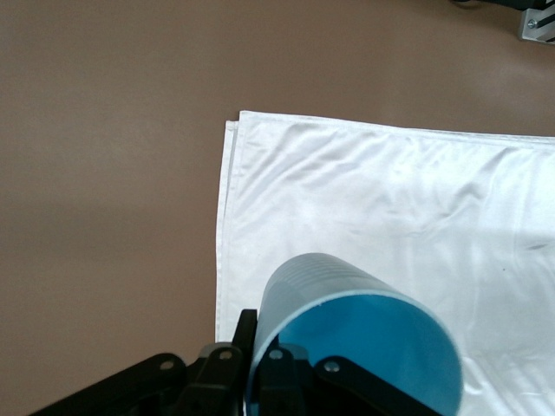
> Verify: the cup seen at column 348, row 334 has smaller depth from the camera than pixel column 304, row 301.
no
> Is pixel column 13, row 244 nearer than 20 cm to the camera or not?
no
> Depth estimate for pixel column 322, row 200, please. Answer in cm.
around 47.8 cm
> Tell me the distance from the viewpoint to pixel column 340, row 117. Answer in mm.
around 467 mm
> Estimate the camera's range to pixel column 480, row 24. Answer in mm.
around 473 mm
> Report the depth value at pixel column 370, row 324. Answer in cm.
around 18.8 cm
